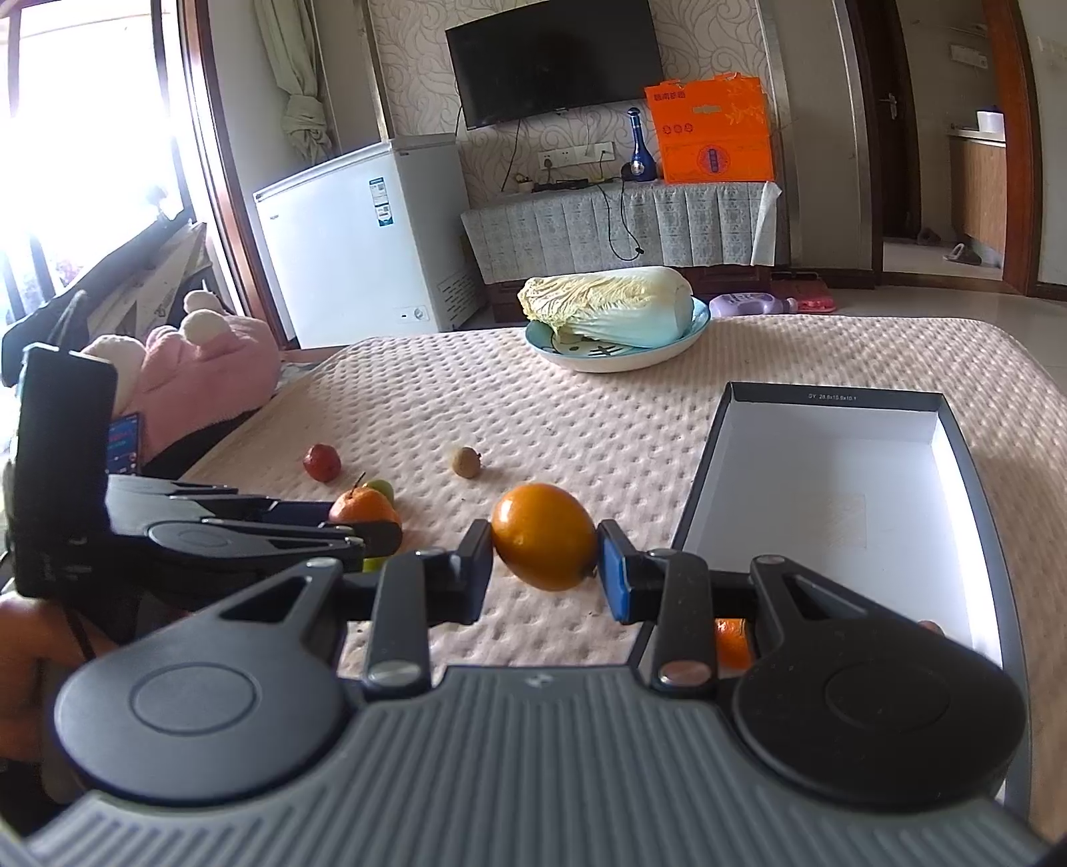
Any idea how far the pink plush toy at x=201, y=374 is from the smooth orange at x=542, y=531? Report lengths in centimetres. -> My estimate is 54.2 cm.
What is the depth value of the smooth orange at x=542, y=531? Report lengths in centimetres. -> It's about 12.9 cm away.
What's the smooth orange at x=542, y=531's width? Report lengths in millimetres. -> Something like 32 mm.
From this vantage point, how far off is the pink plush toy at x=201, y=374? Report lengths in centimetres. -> 48.6 cm.
